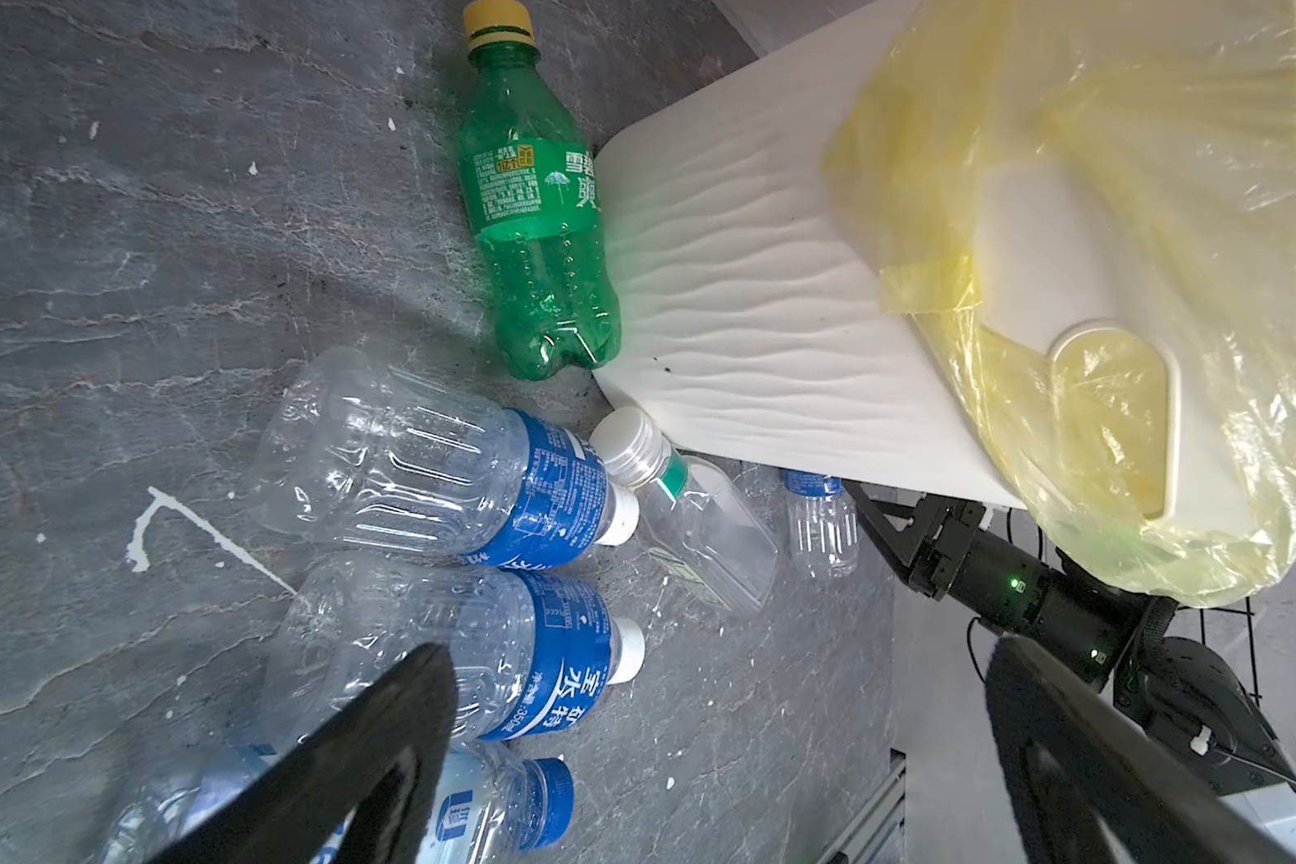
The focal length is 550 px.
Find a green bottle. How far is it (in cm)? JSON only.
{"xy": [525, 160], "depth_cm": 23.9}
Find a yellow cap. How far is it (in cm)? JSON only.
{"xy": [492, 16], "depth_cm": 24.7}
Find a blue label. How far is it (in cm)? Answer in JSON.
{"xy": [569, 669], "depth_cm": 24.0}
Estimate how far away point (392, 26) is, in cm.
24.8
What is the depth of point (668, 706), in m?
0.38
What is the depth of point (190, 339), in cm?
19.1
